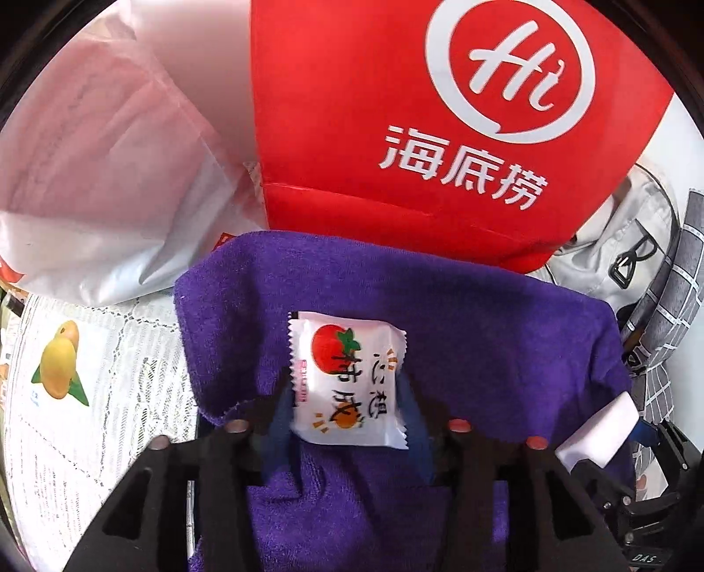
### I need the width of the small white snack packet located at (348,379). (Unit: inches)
I'd put it at 1.8 in.

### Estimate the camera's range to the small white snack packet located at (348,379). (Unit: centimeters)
Its depth is about 11.0 cm.

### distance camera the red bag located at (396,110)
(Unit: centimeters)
9.5 cm or so.

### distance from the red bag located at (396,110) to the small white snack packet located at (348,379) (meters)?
roughly 0.119 m

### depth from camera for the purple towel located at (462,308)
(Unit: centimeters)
Roughly 17.0 cm from the viewpoint.

